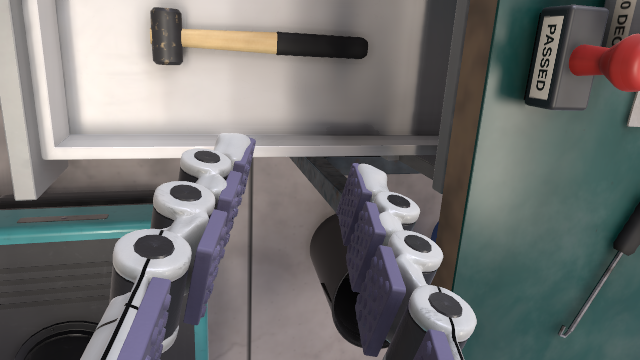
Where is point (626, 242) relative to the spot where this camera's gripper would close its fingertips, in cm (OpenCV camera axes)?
(24.5, 4.1, 19.3)

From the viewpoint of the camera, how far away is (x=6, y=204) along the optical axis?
0.828m

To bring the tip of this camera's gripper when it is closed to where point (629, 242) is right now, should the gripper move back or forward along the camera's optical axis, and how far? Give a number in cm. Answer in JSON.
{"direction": "forward", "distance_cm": 19.2}

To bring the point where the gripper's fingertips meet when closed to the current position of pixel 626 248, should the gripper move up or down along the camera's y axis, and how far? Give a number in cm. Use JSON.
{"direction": "down", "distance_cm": 4.6}

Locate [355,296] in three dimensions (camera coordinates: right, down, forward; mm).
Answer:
(90, 295, 1123)

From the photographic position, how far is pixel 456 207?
1.047 ft

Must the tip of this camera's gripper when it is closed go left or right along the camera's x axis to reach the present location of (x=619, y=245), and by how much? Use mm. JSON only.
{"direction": "right", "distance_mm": 241}

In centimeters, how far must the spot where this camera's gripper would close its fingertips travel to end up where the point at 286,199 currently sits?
94.3

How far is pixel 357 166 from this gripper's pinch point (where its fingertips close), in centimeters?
2.8

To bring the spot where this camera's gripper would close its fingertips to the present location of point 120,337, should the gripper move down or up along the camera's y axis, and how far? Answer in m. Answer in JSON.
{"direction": "down", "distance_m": 0.018}

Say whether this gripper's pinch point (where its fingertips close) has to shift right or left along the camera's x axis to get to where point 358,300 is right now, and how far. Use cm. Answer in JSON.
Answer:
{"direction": "right", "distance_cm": 1.8}

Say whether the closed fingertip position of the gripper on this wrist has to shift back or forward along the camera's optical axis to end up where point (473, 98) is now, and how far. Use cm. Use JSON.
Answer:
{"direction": "forward", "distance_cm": 14.7}

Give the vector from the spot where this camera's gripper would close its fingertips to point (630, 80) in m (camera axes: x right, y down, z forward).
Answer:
(0.163, -0.057, 0.072)

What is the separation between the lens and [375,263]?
0.377ft

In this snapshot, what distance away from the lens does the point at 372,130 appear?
0.563 metres

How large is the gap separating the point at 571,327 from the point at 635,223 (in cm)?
9.6

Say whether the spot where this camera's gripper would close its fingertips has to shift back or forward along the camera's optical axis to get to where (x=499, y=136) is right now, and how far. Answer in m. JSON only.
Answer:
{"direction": "forward", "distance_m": 0.146}

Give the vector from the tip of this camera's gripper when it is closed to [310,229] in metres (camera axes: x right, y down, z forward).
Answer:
(-0.017, 0.119, 0.982)
